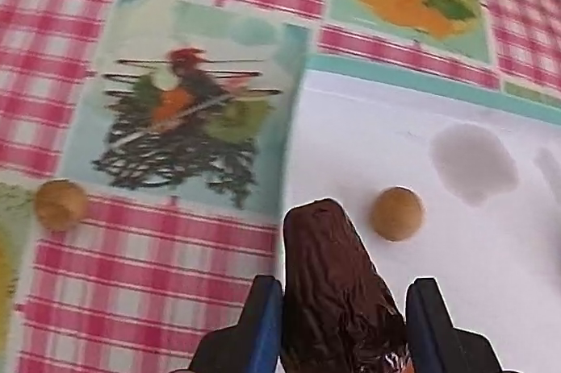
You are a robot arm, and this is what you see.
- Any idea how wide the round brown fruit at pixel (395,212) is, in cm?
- 2.5 cm.
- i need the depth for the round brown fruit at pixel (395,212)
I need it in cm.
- 23.2 cm.
